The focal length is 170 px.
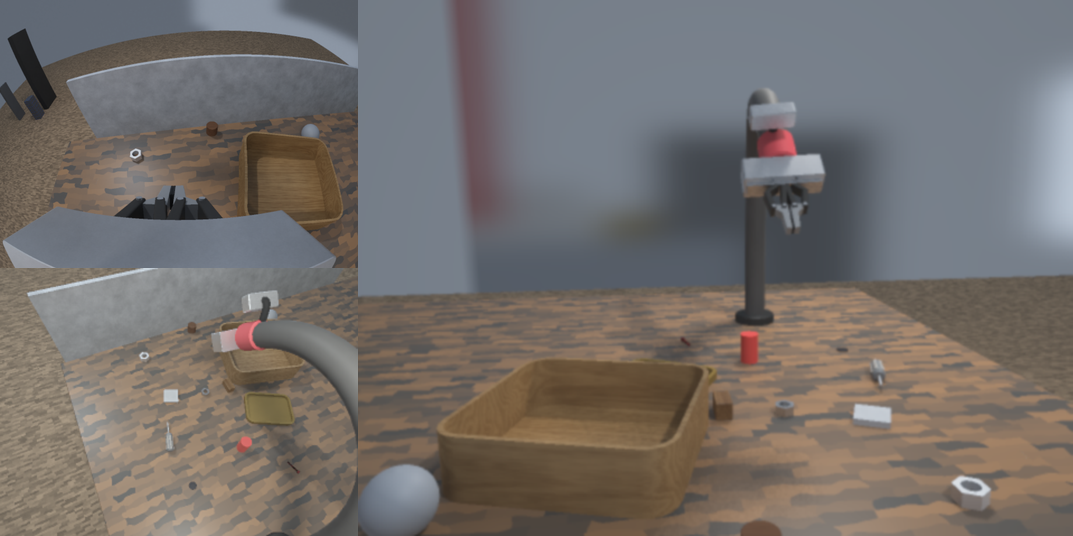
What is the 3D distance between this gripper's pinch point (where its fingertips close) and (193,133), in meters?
0.406

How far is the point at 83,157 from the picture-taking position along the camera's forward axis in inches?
20.42

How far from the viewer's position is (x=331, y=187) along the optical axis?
1.014 feet

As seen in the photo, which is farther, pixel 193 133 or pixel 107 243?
pixel 193 133

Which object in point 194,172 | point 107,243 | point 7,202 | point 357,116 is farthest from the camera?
point 7,202

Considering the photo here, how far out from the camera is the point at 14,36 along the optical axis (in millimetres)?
1264

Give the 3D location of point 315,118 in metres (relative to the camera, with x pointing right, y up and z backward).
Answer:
(0.553, 0.064, -0.545)

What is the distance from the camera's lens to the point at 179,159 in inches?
19.18

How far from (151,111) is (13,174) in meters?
2.036

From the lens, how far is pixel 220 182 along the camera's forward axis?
42.6cm

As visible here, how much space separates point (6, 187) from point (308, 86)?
2839 mm

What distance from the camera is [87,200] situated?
16.27 inches

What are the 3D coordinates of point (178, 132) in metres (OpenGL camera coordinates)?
(-0.001, 0.006, -0.559)

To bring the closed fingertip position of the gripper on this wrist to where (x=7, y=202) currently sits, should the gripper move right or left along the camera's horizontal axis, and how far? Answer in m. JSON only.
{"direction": "left", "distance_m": 1.849}

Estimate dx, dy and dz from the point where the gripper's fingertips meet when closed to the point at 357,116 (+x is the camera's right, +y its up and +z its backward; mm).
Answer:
(887, 141, -376)

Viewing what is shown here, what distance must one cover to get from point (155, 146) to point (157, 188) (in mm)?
141

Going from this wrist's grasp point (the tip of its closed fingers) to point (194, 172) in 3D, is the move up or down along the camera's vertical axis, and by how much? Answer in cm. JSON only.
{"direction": "down", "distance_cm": 4.9}

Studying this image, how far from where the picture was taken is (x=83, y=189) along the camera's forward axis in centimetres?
43.9

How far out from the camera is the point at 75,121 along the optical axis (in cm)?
184.0

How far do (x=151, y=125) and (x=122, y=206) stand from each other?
0.457m

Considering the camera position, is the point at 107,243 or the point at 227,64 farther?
the point at 227,64

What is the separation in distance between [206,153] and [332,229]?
0.436 meters

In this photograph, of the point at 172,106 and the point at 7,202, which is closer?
the point at 172,106

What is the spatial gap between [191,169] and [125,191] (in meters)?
0.188

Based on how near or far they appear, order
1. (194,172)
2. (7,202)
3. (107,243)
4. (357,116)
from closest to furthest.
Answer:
(107,243) → (194,172) → (357,116) → (7,202)

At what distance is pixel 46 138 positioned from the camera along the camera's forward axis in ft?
5.552

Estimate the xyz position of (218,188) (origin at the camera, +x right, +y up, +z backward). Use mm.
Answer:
(98, -138, -416)
